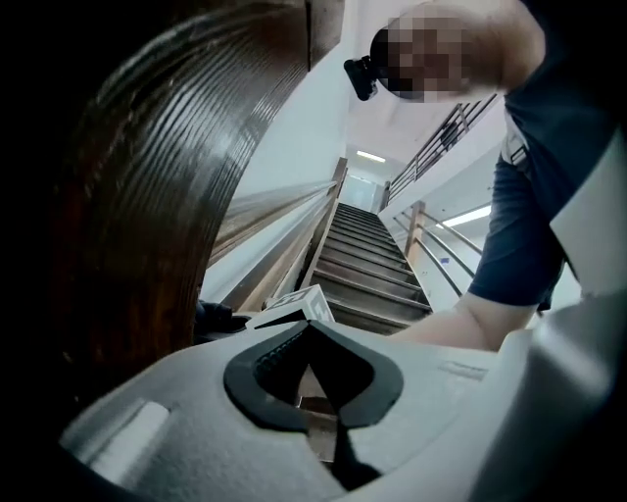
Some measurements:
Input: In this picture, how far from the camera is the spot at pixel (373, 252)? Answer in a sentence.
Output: The depth of the spot at pixel (373, 252) is 1.92 m.
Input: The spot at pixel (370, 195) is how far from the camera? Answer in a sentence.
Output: In camera coordinates, the spot at pixel (370, 195) has a depth of 4.75 m.
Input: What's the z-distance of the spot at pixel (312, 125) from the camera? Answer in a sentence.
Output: The spot at pixel (312, 125) lies at roughly 0.53 m from the camera.
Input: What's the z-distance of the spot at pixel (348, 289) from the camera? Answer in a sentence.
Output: In camera coordinates, the spot at pixel (348, 289) has a depth of 1.25 m.
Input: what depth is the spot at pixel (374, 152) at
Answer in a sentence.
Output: In this image, the depth of the spot at pixel (374, 152) is roughly 4.44 m.
